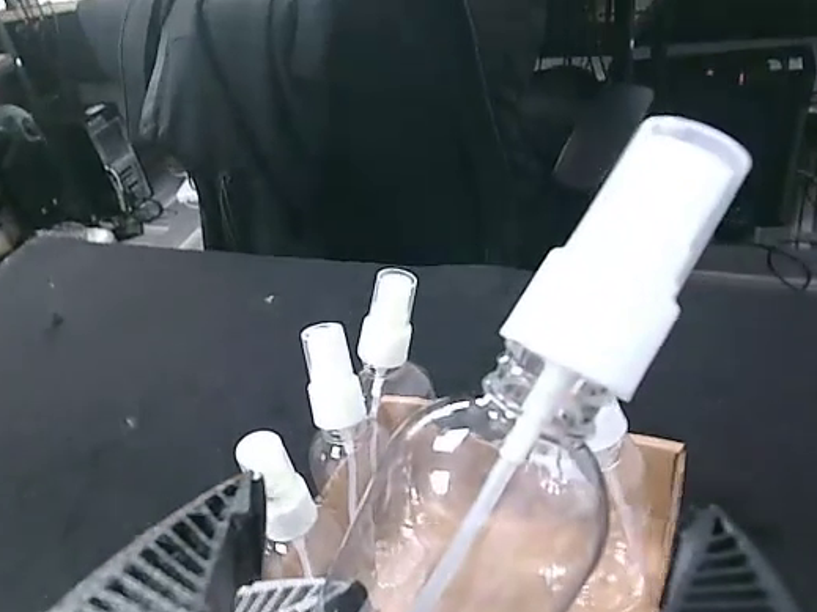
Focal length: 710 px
The real width of the cap at (384, 335) is roughly 2.0 cm.
In real life, the cap at (384, 335) is about 4.4 cm long.
Looking at the cap at (384, 335) and the bottle at (301, 532), the camera sits closer to the bottle.
